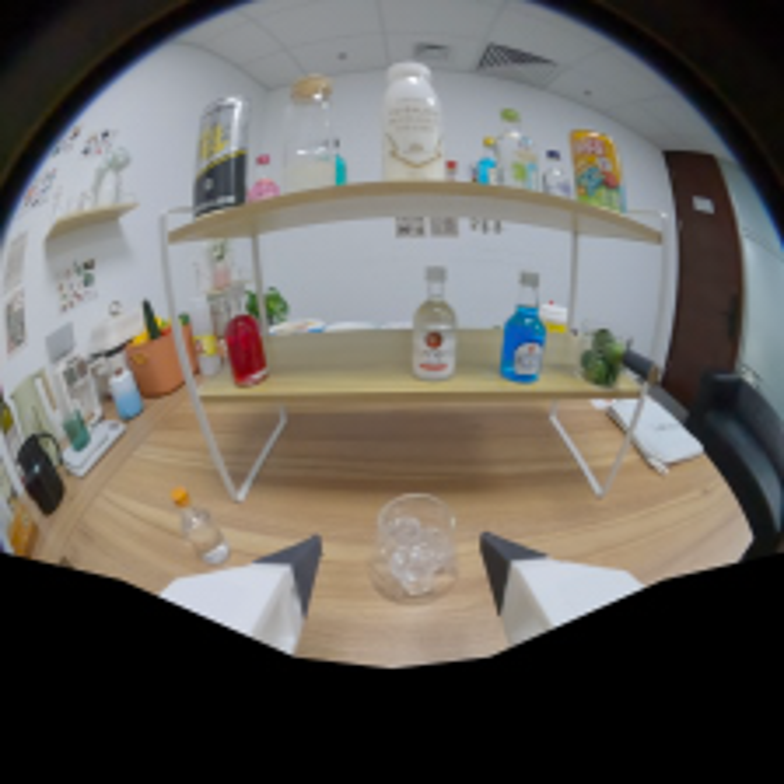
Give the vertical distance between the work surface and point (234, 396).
It's 15.7 centimeters up.
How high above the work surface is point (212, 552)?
It's 2.4 centimeters up.
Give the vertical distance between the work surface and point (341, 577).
It's 0.0 centimeters up.
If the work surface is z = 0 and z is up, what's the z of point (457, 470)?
Its height is 0.0 centimeters.
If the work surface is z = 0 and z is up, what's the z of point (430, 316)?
Its height is 21.9 centimeters.
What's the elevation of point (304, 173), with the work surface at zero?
It's 35.3 centimeters up.
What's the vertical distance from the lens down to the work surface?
It's 27.8 centimeters up.
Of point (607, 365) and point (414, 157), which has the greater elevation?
It's point (414, 157).
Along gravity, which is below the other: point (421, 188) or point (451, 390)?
It's point (451, 390).
